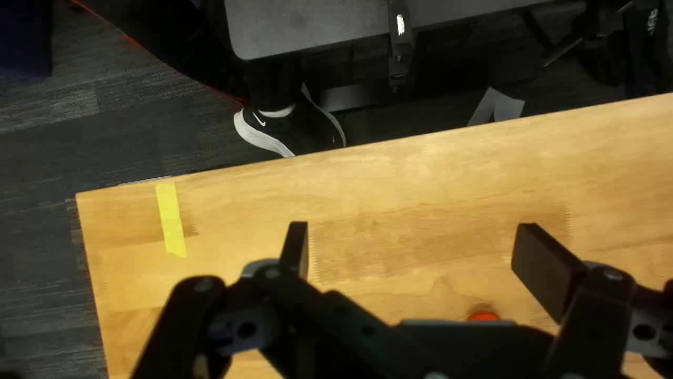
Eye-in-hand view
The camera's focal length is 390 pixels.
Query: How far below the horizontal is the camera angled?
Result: 82°
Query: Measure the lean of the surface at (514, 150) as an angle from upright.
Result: 90°
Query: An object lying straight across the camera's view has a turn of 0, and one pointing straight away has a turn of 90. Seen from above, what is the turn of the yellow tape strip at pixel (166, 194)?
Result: 80°
